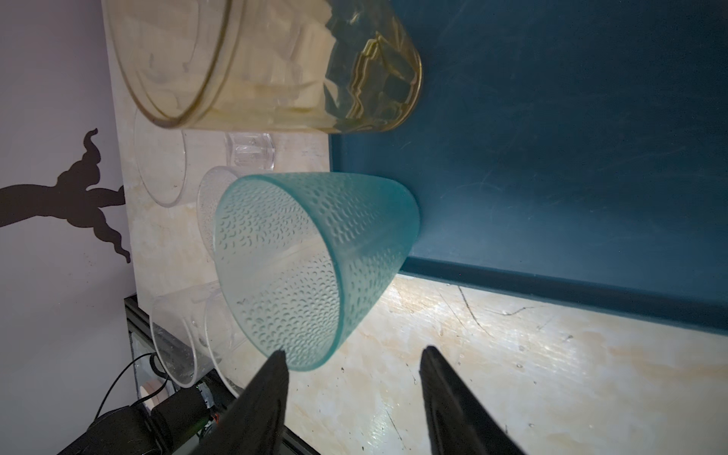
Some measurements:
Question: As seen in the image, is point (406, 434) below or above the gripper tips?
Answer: below

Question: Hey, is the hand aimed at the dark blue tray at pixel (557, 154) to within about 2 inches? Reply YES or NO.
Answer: NO

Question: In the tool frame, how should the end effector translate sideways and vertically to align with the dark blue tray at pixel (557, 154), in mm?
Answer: right by 111 millimeters, then up by 55 millimeters

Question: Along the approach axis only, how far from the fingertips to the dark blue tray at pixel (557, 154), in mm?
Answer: about 80 millimeters

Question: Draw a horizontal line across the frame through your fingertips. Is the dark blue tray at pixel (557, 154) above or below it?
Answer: above

